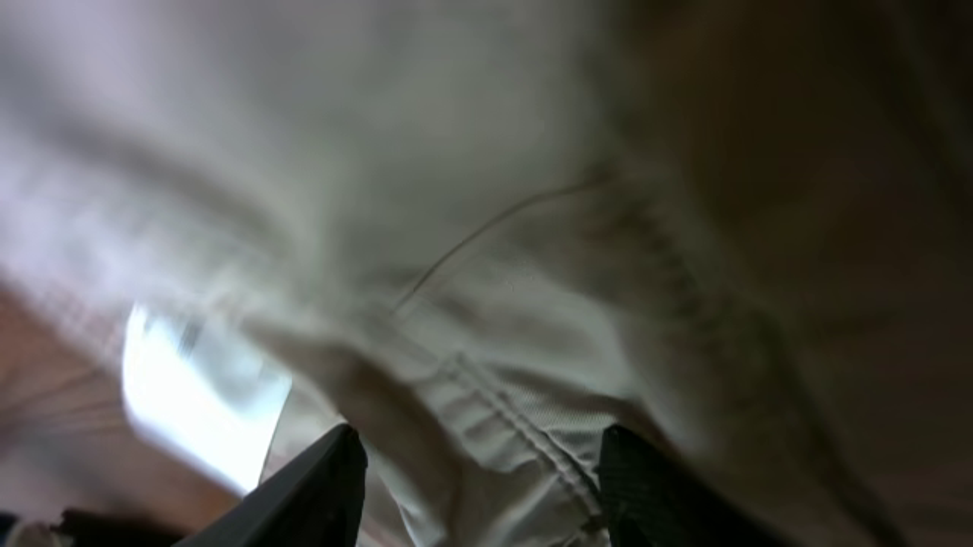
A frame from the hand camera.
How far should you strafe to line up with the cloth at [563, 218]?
Right: 1.6 cm.
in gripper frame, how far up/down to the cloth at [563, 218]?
Up: 4.0 cm.
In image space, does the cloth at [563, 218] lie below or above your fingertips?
Above.
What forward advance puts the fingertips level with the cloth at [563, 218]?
About 2.3 cm.
